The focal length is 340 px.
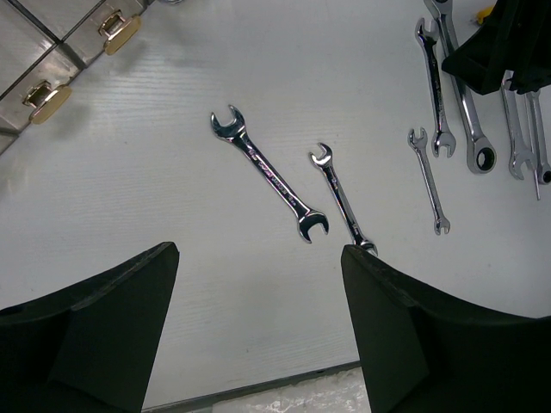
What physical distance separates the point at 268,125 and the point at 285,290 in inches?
6.89

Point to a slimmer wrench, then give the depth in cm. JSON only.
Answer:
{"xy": [343, 200], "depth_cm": 37.0}

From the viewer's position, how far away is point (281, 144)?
343 mm

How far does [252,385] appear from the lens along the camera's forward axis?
1.208 ft

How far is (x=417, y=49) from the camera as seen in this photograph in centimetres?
37.1

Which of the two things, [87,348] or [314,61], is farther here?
[314,61]

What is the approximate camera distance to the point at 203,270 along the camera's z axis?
338 mm

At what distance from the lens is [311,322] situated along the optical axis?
378mm

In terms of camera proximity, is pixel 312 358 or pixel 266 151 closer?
pixel 266 151

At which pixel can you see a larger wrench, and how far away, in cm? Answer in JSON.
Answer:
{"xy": [269, 175], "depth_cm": 34.3}

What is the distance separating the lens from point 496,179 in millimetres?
423

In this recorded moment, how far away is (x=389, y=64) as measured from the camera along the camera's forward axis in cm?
36.4

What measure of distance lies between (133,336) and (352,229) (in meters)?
0.30

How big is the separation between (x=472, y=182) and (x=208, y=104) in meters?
0.33

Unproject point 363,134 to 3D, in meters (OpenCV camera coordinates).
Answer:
(0.100, -0.085, 0.366)

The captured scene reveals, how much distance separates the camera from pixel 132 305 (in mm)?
103

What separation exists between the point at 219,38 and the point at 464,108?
293mm

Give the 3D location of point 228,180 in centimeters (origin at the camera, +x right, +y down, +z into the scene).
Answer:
(-4.3, -3.1, 33.3)

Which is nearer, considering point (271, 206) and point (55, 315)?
point (55, 315)
